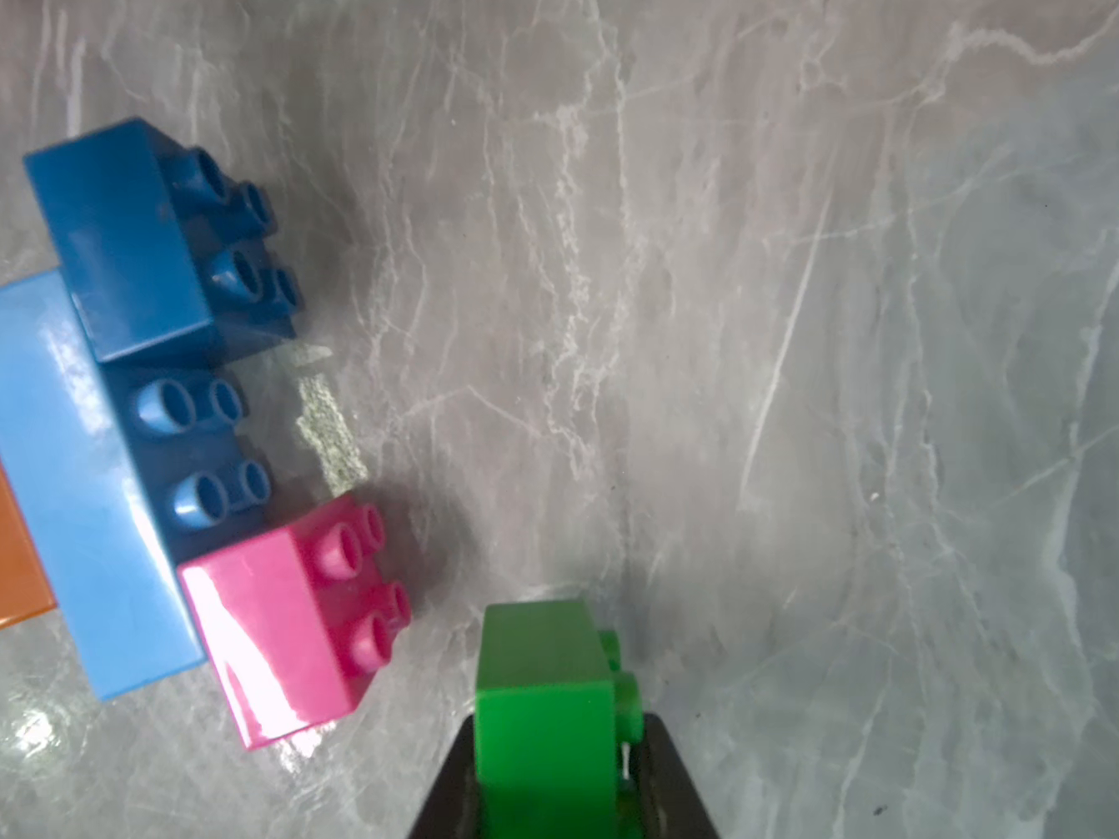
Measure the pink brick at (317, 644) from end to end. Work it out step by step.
Physical size ~ 3.2 cm
Edges: (273, 530), (345, 715)
Size in pixels = sqrt((345 - 273)**2 + (715 - 530)**2) = 199 px
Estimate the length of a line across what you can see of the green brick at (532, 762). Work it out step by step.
Physical size ~ 2.0 cm
Edges: (476, 765), (619, 759)
Size in pixels = sqrt((619 - 476)**2 + (765 - 759)**2) = 143 px
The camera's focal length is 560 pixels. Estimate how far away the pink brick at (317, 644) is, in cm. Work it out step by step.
Depth = focal length * physical size / size in pixels = 560 * 3.2 / 199 = 9.0 cm
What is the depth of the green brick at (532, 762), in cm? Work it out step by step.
Depth = focal length * physical size / size in pixels = 560 * 2.0 / 143 = 7.8 cm
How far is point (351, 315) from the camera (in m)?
0.121
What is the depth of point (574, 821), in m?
0.077
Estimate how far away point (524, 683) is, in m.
0.077
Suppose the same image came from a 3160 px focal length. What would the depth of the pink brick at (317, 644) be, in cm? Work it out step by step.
Depth = focal length * physical size / size in pixels = 3160 * 3.2 / 199 = 50.8 cm
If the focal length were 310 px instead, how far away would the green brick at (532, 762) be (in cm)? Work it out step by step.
Depth = focal length * physical size / size in pixels = 310 * 2.0 / 143 = 4.3 cm
